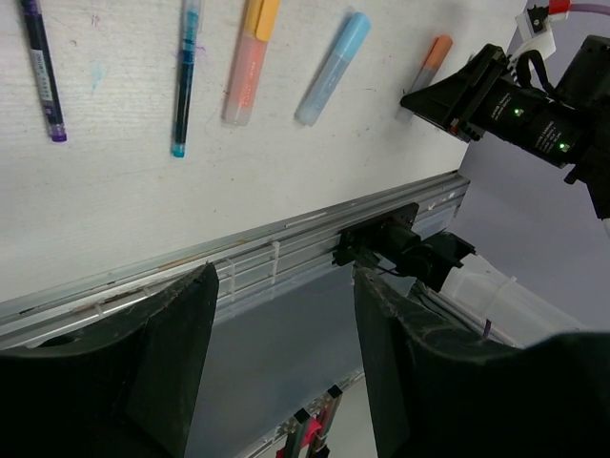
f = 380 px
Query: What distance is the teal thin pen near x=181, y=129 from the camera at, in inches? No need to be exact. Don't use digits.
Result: Twelve inches
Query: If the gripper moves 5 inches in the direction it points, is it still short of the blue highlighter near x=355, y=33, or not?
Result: Yes
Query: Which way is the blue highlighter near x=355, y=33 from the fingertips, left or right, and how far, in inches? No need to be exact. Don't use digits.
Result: Right: two inches
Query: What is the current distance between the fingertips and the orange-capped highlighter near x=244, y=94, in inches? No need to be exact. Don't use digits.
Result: Nine inches
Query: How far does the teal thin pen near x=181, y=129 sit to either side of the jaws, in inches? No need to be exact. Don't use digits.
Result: Left: four inches
